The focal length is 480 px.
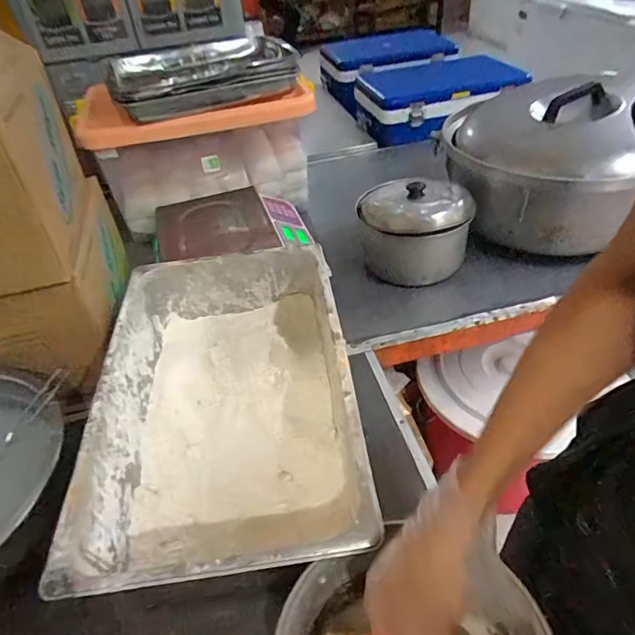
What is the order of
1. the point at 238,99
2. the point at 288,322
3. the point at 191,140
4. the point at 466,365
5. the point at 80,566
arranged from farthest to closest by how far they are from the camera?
1. the point at 466,365
2. the point at 191,140
3. the point at 238,99
4. the point at 288,322
5. the point at 80,566

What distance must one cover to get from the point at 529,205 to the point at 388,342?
1.254ft

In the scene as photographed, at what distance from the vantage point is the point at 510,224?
37.20 inches

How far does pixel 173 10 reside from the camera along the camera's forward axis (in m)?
1.136

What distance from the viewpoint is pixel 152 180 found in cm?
118.2

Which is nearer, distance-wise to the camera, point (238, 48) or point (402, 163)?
point (238, 48)

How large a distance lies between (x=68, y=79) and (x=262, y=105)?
0.544 meters

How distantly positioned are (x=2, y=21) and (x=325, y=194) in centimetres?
109.3

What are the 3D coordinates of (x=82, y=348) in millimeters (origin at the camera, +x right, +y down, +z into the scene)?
(-382, 51, 776)

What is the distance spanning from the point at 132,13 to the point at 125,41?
3.06 inches

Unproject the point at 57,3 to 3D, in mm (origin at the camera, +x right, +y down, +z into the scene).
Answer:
(-651, -786, 1196)

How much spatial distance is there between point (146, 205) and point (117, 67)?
314 mm

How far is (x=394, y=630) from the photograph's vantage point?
14.43 inches

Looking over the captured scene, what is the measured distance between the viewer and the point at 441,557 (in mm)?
371

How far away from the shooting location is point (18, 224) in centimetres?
58.7

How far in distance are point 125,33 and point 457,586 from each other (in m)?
1.267

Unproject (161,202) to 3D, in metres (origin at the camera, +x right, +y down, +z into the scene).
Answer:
(-0.364, -0.268, 1.113)

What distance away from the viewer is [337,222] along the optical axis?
1389 mm

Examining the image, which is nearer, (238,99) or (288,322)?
(288,322)

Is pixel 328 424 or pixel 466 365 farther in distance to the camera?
pixel 466 365

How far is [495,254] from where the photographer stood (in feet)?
3.205

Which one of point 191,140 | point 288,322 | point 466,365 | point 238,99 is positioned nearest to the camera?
point 288,322

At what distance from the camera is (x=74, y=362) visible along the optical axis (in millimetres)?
786
